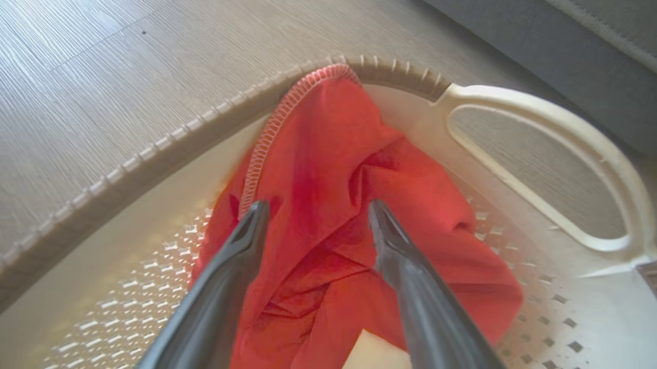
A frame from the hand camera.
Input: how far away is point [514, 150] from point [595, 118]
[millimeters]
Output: ~89 mm
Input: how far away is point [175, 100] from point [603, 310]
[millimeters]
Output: ~397 mm
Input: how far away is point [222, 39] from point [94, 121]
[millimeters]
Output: ~191 mm
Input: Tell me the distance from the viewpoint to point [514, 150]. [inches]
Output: ~13.2 in
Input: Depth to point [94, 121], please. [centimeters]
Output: ~27.8 cm
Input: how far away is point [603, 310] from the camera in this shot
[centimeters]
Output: ~10.8 cm
